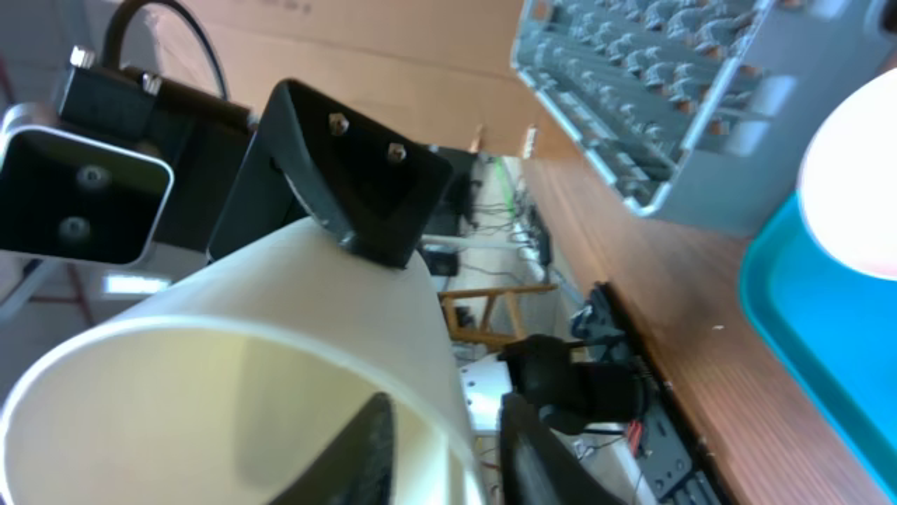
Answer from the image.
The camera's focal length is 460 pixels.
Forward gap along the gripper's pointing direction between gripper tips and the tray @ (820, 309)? 21cm
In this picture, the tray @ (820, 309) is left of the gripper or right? right
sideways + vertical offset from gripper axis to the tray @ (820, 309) 27cm right, 10cm down
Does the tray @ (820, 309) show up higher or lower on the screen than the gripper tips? higher
